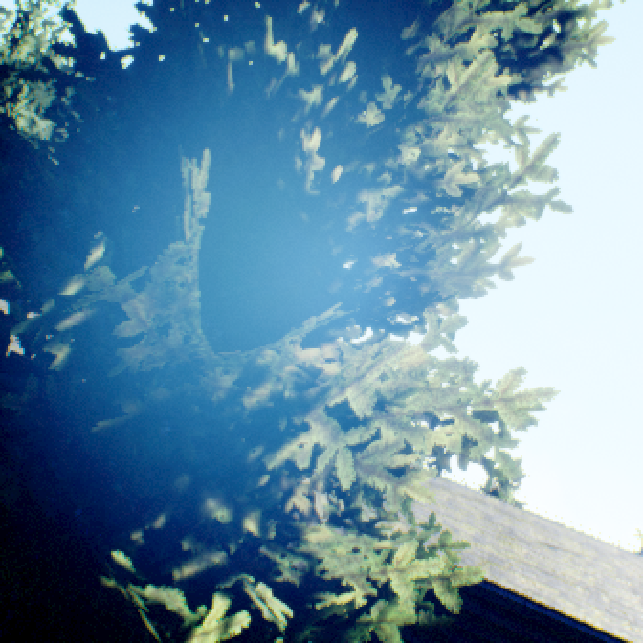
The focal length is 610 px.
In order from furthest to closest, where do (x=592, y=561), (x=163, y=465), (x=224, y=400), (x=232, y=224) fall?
(x=592, y=561) > (x=232, y=224) > (x=163, y=465) > (x=224, y=400)

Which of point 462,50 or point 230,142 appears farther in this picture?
point 462,50

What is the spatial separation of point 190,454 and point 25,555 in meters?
2.56

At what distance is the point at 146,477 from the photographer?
6346 millimetres

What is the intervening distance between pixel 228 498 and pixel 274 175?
3.43m

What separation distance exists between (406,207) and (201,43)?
11.7ft

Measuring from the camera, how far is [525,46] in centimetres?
1111

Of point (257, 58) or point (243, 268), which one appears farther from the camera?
point (243, 268)

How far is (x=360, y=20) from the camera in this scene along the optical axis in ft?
31.1

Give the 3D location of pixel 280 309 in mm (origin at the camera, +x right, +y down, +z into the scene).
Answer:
(-471, -181, 8124)

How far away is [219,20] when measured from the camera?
830cm

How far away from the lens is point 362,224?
25.1 ft

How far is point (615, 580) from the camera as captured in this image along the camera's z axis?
1033cm

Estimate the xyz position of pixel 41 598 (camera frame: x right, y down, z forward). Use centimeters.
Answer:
(-289, 292, 738)

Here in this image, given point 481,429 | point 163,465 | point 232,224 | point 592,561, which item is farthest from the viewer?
point 592,561

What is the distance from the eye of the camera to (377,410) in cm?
723

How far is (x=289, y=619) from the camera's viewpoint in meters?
6.01

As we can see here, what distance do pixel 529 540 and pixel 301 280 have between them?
24.1 ft

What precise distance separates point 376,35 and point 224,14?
2.24 metres

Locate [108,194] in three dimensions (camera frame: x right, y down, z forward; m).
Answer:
(-2.52, -1.58, 8.00)

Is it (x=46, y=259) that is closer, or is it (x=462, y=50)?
(x=46, y=259)

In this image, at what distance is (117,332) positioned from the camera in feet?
15.6

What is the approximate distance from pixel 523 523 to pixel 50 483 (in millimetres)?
10158
